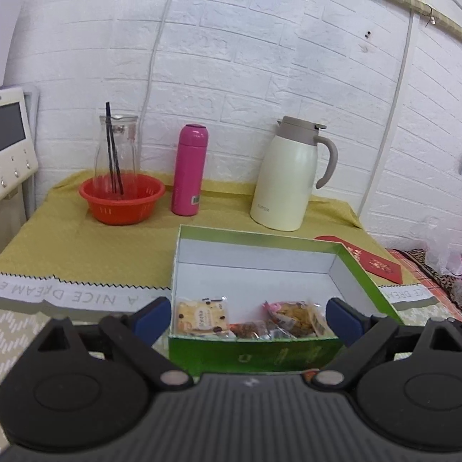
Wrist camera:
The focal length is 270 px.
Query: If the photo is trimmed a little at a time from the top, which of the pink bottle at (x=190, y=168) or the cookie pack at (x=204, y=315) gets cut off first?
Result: The pink bottle.
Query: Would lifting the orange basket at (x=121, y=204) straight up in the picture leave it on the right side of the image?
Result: No.
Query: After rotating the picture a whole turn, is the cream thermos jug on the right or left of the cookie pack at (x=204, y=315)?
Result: Right.
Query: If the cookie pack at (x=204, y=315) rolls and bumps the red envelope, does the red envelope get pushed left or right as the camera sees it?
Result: Right.
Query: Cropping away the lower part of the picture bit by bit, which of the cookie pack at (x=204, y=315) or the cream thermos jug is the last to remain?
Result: The cream thermos jug.
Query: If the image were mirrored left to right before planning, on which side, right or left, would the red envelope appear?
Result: Left.
